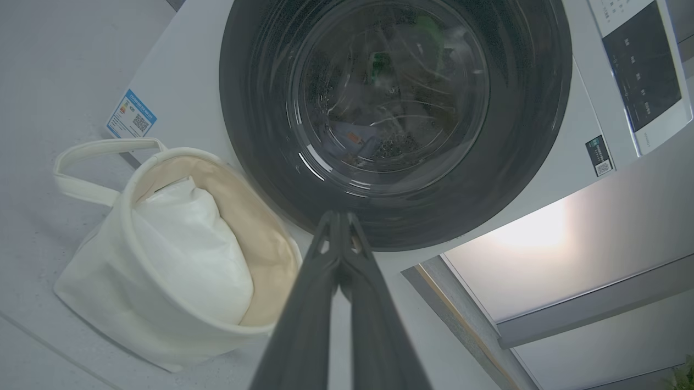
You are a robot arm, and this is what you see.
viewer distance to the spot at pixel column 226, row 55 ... 376 mm
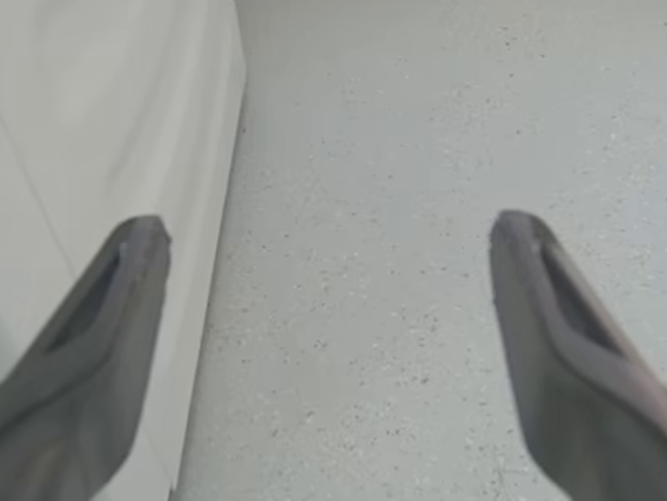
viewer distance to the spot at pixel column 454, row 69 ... 763 mm
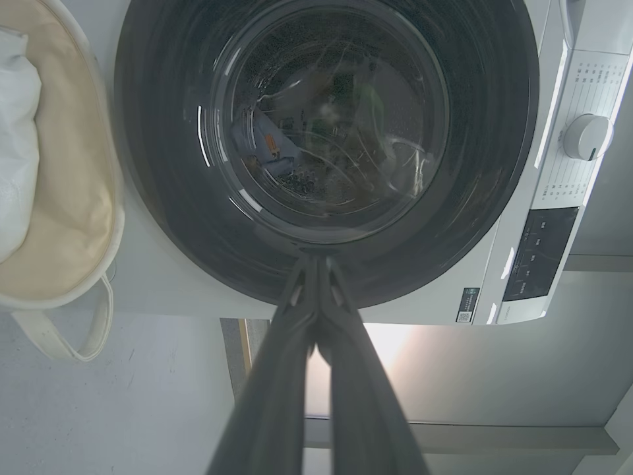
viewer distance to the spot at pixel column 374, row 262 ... 444 mm
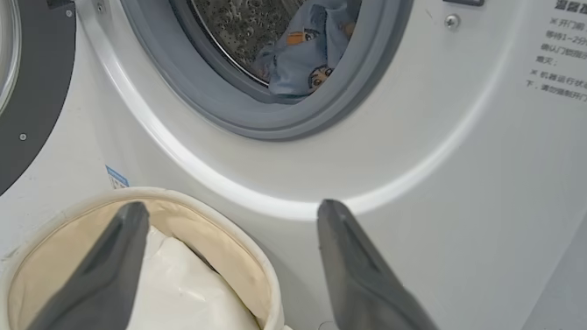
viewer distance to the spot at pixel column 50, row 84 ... 492 mm
